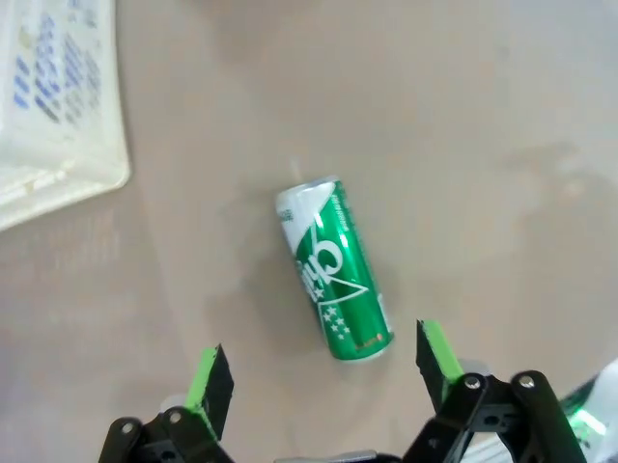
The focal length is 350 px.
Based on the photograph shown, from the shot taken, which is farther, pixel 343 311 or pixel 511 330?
pixel 511 330

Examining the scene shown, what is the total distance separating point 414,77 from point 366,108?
0.059m

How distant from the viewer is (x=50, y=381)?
0.869ft

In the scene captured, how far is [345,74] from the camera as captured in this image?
28.3 centimetres

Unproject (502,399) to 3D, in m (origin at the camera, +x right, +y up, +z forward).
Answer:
(0.059, -0.050, 0.088)

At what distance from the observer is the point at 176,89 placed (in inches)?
10.59

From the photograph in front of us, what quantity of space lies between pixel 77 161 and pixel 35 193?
53 millimetres

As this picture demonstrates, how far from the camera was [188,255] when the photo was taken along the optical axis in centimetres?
27.6

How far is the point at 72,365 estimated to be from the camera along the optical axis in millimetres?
267

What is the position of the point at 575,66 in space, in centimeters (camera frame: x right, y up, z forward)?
(33.4, 21.5, 31.0)

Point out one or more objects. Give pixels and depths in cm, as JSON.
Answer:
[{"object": "basket", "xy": [58, 105], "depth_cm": 15.6}]

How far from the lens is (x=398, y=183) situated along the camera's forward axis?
0.291 meters

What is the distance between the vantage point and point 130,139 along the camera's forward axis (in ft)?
0.874

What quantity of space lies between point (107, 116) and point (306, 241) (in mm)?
189

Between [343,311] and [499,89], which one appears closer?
[343,311]

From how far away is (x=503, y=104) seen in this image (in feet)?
0.984

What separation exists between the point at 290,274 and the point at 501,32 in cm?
34.3
